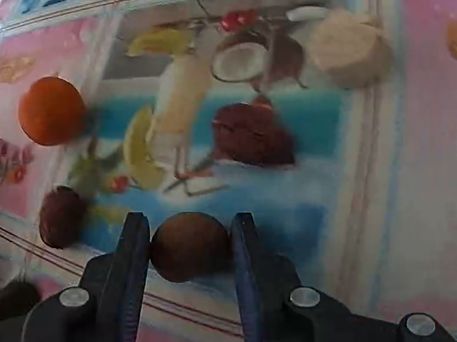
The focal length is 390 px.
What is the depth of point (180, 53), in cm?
17.5
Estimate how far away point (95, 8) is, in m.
0.230
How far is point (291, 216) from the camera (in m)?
0.120
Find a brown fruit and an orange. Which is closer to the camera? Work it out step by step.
Brown fruit: pixel (192, 245), depth ≈ 11.2 cm
Orange: pixel (52, 109), depth ≈ 17.0 cm
Depths: 11.2 < 17.0
Closer: brown fruit
